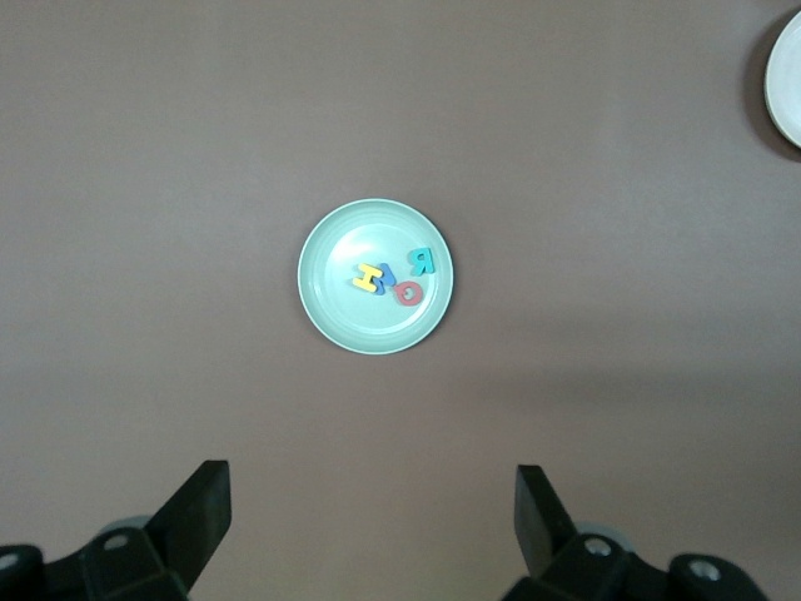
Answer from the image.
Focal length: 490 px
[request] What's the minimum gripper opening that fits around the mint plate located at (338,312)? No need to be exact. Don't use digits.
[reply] twenty centimetres
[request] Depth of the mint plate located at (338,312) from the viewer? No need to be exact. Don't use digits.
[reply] sixty-four centimetres
